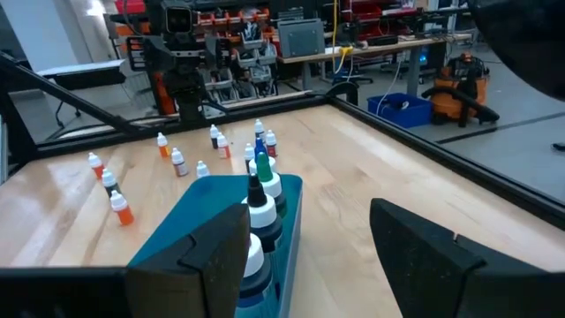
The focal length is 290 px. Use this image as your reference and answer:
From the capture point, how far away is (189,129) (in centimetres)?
68.8

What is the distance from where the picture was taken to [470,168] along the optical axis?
385 millimetres

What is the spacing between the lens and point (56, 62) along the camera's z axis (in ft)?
11.410

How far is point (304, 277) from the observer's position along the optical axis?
0.277 meters

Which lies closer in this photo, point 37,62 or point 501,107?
point 501,107

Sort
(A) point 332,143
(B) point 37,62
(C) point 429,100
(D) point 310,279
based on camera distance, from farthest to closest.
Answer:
(B) point 37,62, (C) point 429,100, (A) point 332,143, (D) point 310,279

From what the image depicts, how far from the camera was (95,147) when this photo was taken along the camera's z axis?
0.639 meters

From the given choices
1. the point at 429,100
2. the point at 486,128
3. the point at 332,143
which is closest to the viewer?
the point at 332,143

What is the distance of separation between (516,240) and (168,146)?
1.963ft

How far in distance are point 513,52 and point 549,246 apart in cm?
23.4

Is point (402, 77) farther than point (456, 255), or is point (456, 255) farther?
point (402, 77)

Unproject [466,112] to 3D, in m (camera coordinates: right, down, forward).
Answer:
(1.555, -0.404, 2.413)

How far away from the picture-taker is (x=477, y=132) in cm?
236.1

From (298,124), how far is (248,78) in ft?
5.553

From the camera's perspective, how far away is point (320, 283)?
0.268 metres

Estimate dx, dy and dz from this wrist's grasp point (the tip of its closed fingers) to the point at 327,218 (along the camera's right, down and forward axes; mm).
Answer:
(43, 54, 243)

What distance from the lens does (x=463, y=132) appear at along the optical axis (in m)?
2.385

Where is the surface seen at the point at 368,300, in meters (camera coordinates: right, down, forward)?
(0.072, 0.121, 0.243)

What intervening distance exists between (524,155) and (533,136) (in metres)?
0.387

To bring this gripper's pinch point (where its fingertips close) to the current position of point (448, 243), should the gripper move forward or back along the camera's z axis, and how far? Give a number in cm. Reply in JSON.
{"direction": "back", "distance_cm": 4.1}

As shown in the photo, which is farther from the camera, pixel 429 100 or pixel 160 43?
pixel 429 100

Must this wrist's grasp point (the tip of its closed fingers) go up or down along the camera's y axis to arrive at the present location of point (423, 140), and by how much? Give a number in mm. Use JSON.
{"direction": "up", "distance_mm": 50}

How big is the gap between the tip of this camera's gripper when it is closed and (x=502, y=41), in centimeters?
13.9

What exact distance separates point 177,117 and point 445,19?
12.676 ft

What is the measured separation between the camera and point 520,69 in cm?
14.9

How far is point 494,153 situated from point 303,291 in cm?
231.9

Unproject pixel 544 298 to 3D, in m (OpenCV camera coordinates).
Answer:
(0.039, 0.021, 0.042)
